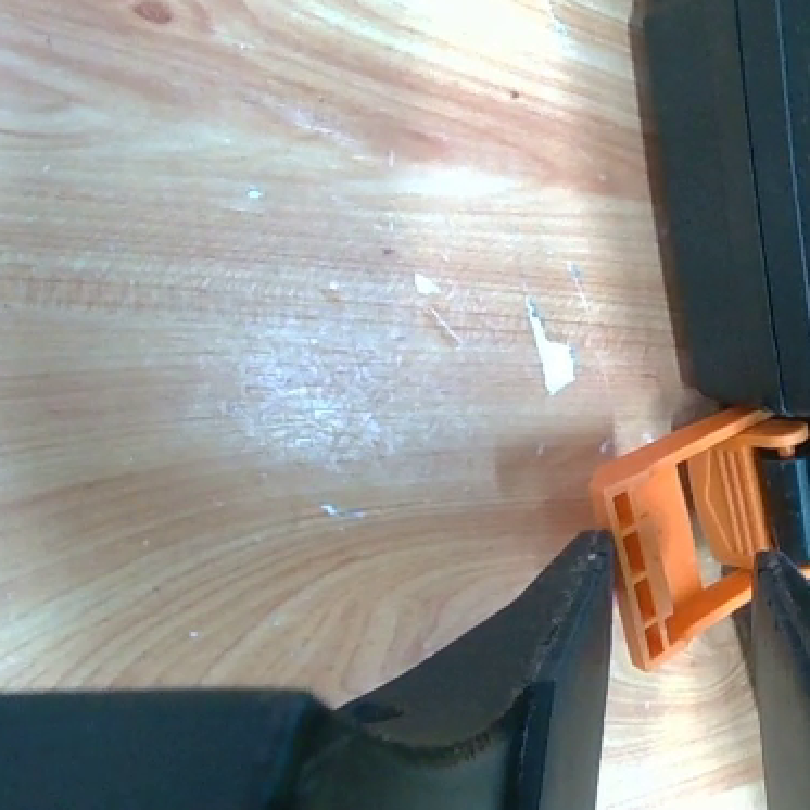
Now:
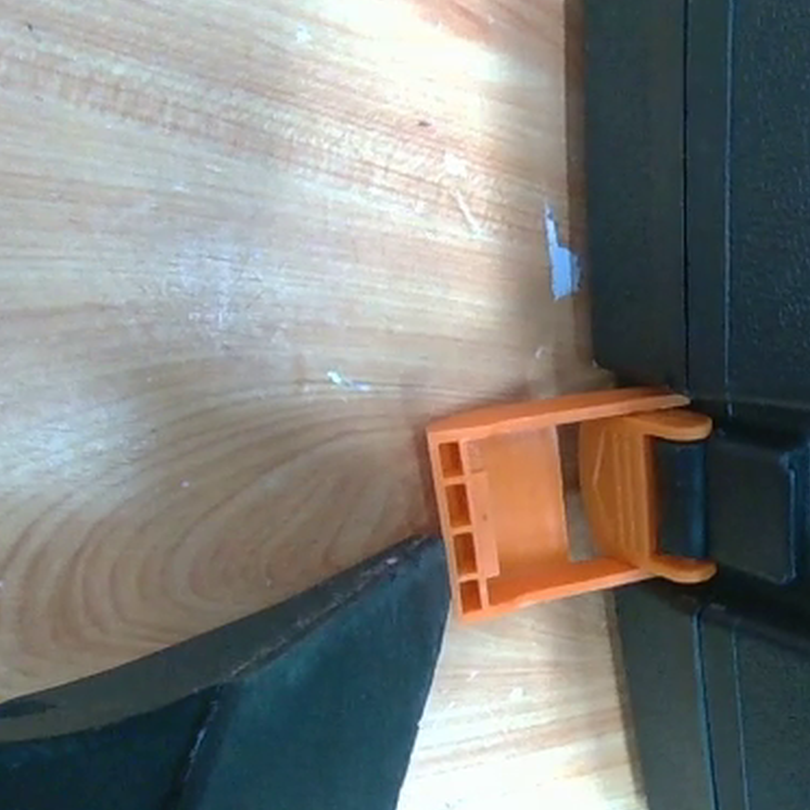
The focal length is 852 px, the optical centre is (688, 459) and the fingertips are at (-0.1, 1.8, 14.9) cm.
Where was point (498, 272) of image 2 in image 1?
[487, 379]
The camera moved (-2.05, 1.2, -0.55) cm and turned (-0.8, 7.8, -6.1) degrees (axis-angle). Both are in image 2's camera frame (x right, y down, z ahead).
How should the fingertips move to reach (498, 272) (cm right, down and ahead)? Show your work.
Match in image 1: (487, 379)
Lens distortion: small
Without the rotation = (487, 379) rotated by (0.8, -7.8, 6.1) degrees = (370, 335)
Parallax in x = 370 − 498 = -128 px
Pixels from centre = 370 − 688 = -318 px
Depth = (focal length × move right − pixels from centre × move ahead) / parallax = (852 × (-2.05) − (-318) × (-0.55)) / (-128) = (-1746.6 − 174.9) / (-128) = -1921.5 / (-128) = 15.0 cm
Right of the camera = (x − centre x) × depth / focal length = (498 − 688) × 15.0 / 852 = -3.3 cm
Down from the camera = (y − centre y) × depth / focal length = (272 − 459) × 15.0 / 852 = -3.3 cm
Offset = (right, down, depth) − fingertips = (-3.3, -3.3, 15.0) − (-0.1, 1.8, 14.9) = (-3.2, -5.1, 0.1) cm
Would closing now pinch that exact spot? no
